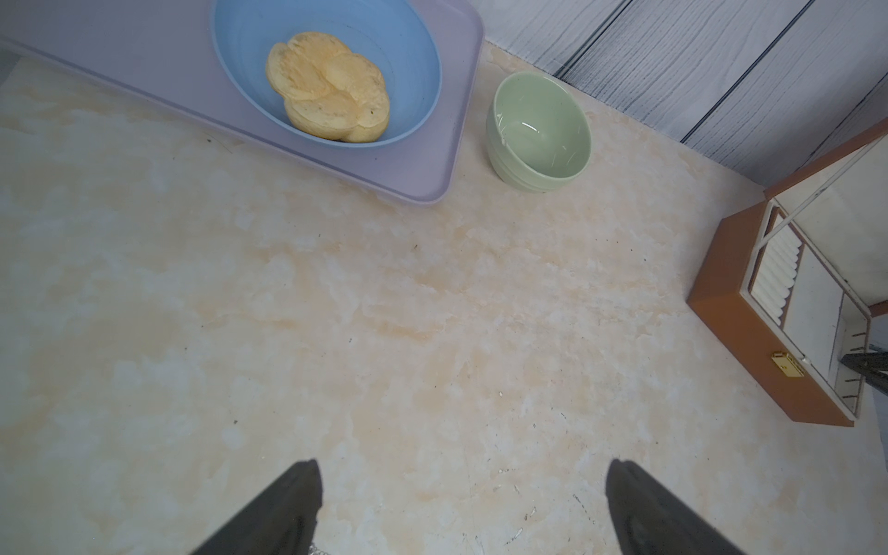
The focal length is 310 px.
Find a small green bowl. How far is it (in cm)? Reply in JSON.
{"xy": [538, 126], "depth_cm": 34.6}
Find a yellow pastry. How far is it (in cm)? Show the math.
Position in the image: (328, 82)
Endpoints: (317, 136), (339, 39)
Size in the image = sqrt((339 - 317)^2 + (136 - 39)^2) = 99 px
Physical size: about 8.6 cm
Depth = focal length * physical size / size in the image = 310 * 8.6 / 99 = 26.9 cm
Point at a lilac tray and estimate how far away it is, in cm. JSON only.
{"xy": [140, 45], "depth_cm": 25.3}
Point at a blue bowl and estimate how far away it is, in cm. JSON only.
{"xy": [380, 27], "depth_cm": 32.4}
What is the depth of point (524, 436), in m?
0.296
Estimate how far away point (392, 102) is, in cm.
31.4
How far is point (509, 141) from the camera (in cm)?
34.3
